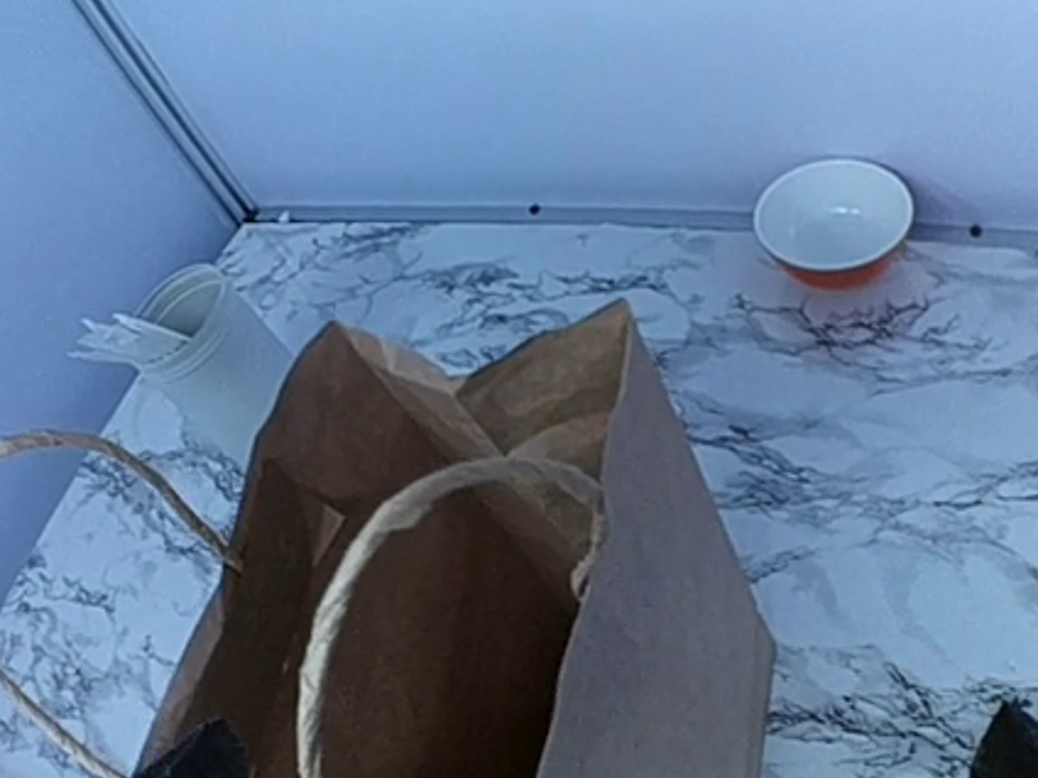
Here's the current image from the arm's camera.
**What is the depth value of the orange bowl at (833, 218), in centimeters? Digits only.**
63

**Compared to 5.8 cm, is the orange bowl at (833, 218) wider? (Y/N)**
Y

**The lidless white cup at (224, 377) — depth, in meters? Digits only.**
0.61

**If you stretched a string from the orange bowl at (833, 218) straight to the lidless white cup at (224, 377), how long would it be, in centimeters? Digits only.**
49

